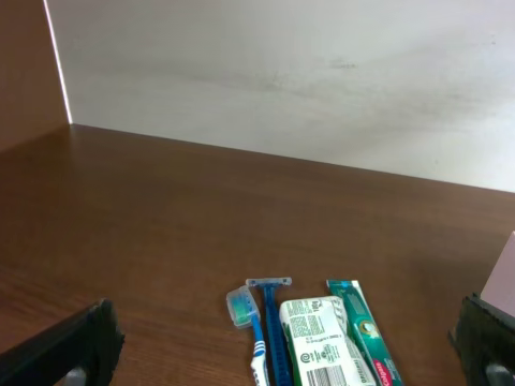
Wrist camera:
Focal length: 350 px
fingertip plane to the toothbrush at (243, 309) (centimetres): 16
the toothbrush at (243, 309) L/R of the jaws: left
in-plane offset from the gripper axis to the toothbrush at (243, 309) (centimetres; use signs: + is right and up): -4, -16
